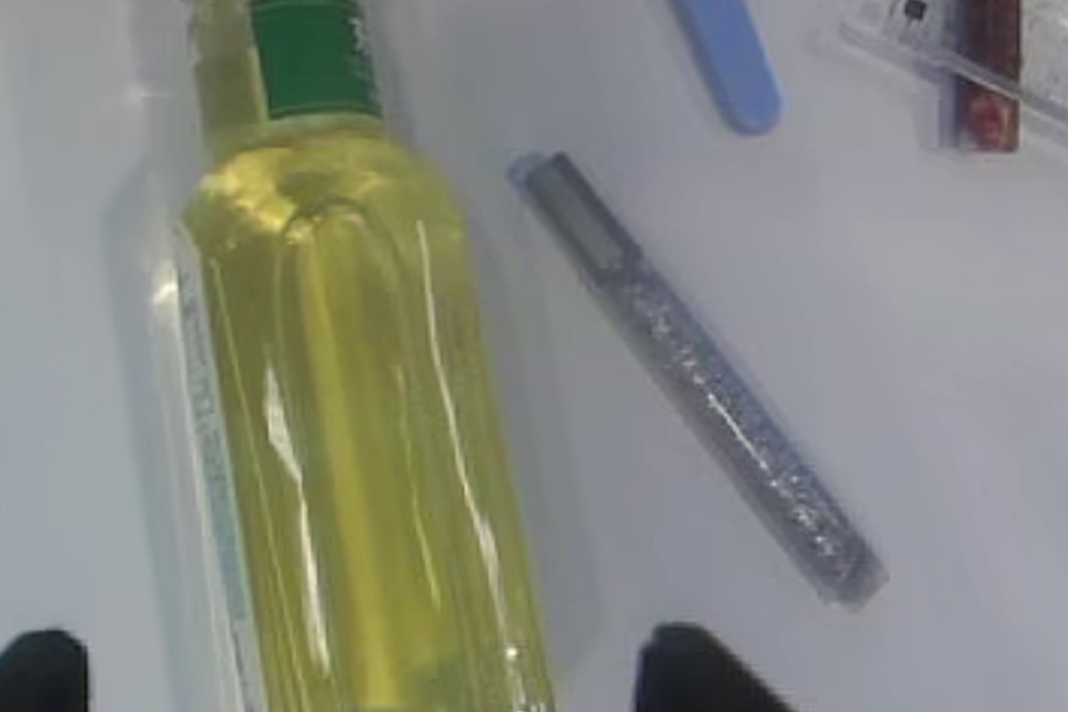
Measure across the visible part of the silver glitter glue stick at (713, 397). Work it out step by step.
Actual size ≈ 13.1 cm
Edges: (530, 157), (867, 598)
Size in pixels = sqrt((867 - 530)^2 + (598 - 157)^2) = 555 px
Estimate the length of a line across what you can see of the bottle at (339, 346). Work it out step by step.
Actual size ≈ 5.7 cm
Edges: (206, 372), (479, 320)
Size in pixels = sqrt((479 - 206)^2 + (372 - 320)^2) = 278 px
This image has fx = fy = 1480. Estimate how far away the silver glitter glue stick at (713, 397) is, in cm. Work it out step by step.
Distance = focal length * actual size / size in pixels = 1480 * 13.1 / 555 = 34.9 cm
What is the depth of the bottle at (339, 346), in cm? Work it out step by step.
Distance = focal length * actual size / size in pixels = 1480 * 5.7 / 278 = 30.3 cm
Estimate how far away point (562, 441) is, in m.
0.356
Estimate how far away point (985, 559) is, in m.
0.364
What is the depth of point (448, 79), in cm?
36.8
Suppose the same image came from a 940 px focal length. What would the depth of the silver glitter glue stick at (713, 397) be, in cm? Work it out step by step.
Distance = focal length * actual size / size in pixels = 940 * 13.1 / 555 = 22.2 cm
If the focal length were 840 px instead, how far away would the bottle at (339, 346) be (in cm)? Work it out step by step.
Distance = focal length * actual size / size in pixels = 840 * 5.7 / 278 = 17.2 cm
